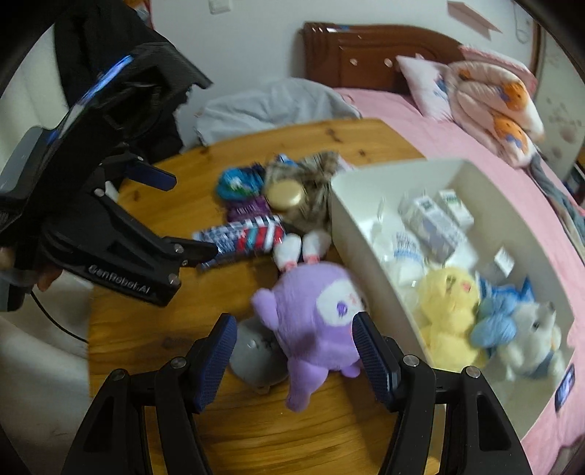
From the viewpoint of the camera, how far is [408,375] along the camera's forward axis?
6.9 centimetres

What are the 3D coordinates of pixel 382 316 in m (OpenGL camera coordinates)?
(0.075, -0.051, -0.179)

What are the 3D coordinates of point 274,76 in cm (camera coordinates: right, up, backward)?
(-9.9, 86.7, -83.5)

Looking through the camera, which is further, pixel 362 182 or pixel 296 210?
pixel 296 210

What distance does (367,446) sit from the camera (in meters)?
0.151

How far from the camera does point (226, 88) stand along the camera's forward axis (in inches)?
32.37

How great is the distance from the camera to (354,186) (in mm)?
243

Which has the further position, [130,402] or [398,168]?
[398,168]

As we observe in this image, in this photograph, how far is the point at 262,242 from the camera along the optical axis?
24.9cm

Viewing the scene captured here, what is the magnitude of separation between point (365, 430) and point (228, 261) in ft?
0.766

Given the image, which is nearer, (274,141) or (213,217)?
(213,217)

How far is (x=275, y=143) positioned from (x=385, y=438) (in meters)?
0.493

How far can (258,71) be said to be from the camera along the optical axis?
794mm

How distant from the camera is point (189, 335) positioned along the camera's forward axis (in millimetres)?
222

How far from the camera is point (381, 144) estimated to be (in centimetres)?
40.2

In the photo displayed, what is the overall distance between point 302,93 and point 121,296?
31.39 inches

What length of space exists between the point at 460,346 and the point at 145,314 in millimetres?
344
